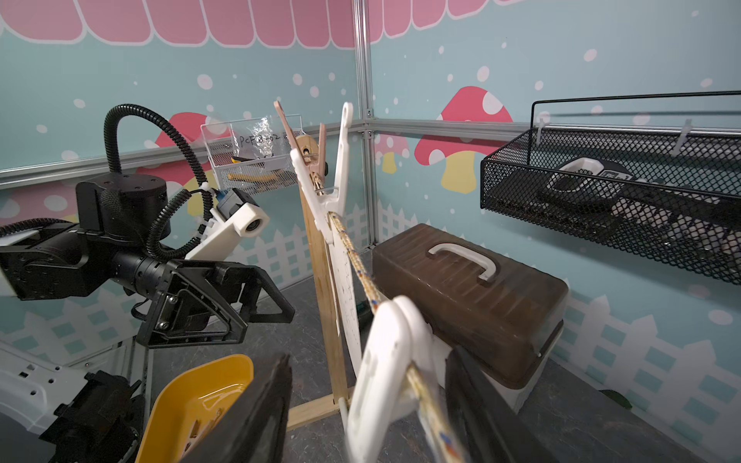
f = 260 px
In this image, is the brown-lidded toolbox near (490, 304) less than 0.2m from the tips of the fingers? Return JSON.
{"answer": false}
